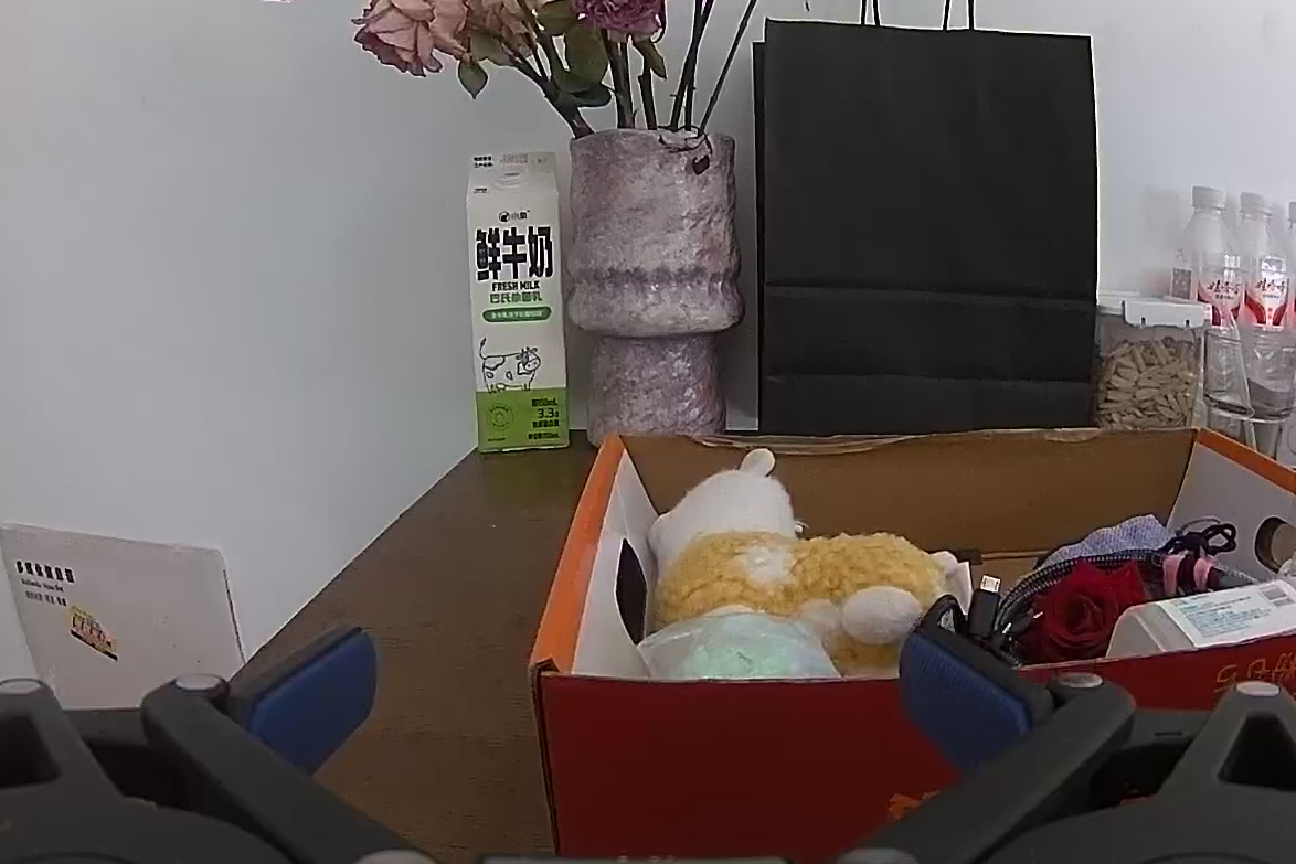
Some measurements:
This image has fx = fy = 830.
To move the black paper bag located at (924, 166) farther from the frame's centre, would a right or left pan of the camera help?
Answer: left
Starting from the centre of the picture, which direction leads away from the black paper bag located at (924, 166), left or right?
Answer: left
